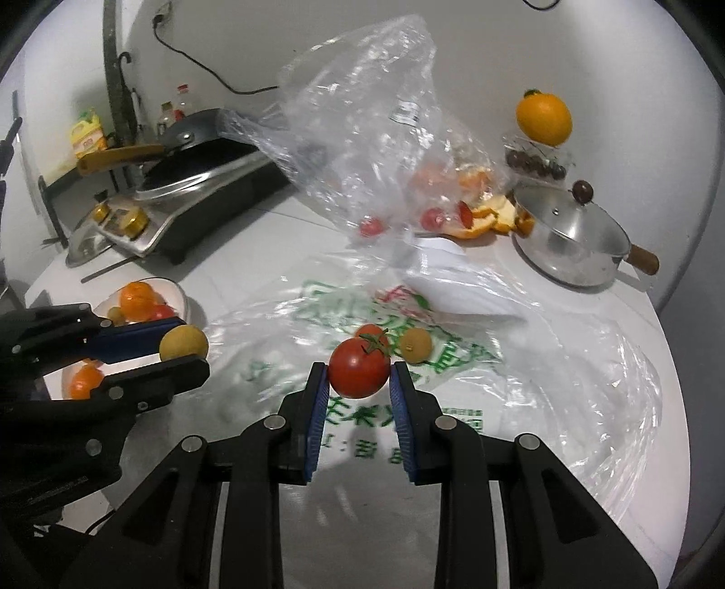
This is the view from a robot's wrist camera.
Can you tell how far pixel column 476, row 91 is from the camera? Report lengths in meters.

0.387 m.

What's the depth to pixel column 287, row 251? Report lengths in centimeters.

32.3 cm.

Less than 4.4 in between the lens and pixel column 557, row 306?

No.

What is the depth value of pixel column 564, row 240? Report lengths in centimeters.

22.6 cm.

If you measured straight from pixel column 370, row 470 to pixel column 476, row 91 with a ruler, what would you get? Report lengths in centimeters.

59.0 cm.

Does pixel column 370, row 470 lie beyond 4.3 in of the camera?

Yes.

